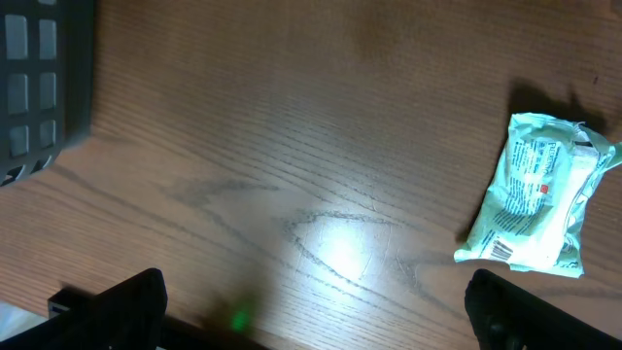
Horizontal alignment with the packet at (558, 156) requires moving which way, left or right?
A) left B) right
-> B)
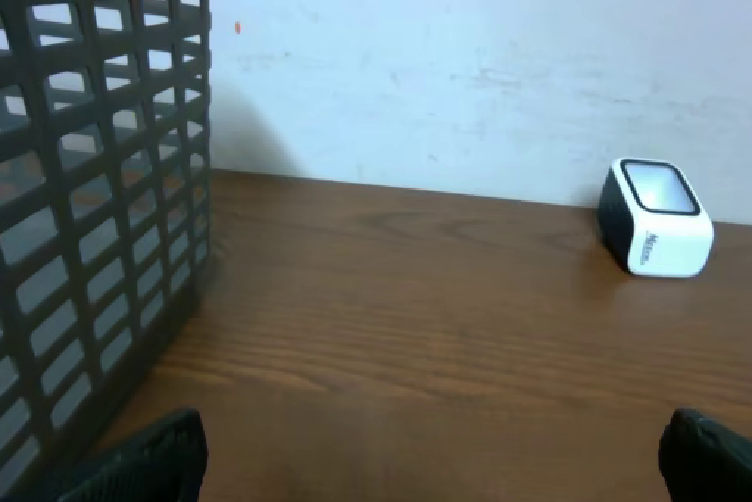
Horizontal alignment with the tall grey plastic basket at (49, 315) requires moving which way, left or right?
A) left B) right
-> A)
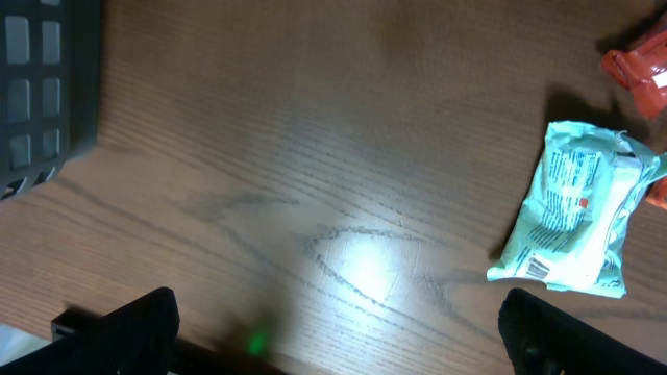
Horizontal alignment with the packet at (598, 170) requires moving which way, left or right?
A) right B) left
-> A)
